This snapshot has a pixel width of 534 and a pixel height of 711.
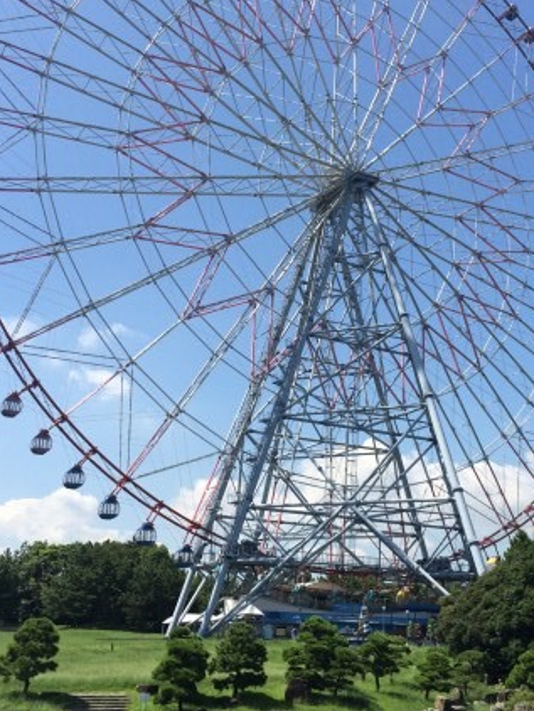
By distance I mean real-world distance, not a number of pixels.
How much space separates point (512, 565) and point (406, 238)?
14947 mm

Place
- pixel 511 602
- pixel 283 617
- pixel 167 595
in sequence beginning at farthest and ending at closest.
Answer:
1. pixel 167 595
2. pixel 283 617
3. pixel 511 602

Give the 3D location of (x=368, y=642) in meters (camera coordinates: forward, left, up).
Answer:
(34.80, -3.72, -10.49)

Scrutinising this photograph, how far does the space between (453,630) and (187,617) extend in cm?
1557

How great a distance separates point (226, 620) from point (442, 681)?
31.3 ft

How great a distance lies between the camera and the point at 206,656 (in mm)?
30381

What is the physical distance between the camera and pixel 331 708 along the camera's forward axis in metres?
31.7

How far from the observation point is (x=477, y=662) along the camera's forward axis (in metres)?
38.9

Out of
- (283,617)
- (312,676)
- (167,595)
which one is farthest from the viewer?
(167,595)

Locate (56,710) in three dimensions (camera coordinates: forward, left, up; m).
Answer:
(28.83, 6.23, -10.51)

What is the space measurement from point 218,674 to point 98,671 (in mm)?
4101

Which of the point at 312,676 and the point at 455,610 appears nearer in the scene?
the point at 312,676

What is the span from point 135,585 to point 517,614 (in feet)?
101

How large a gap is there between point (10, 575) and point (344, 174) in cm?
4133

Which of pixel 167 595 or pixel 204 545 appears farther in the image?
pixel 167 595

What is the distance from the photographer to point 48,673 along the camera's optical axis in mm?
31809

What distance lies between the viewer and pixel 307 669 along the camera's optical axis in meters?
33.1

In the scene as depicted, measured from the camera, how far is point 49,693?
99.1 ft

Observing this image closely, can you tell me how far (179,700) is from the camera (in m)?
29.8

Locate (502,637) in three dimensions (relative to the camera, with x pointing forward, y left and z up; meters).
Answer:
(38.96, -9.75, -11.63)

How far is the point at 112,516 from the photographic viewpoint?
1342 inches

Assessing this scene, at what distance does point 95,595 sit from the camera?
208ft
